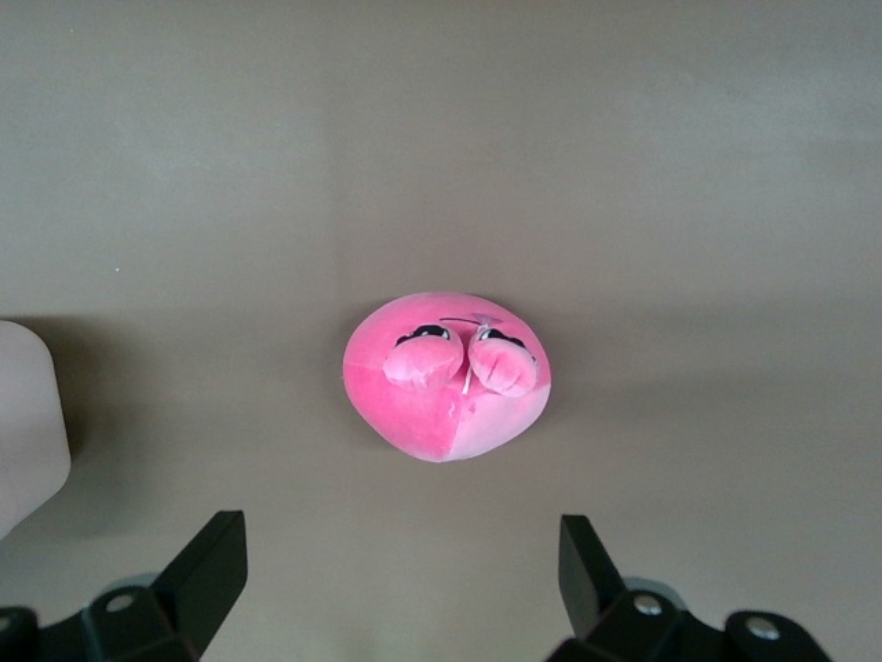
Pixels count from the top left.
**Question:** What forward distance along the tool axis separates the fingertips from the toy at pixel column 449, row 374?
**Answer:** 20.7 centimeters

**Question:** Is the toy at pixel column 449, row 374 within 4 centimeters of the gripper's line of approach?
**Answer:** yes

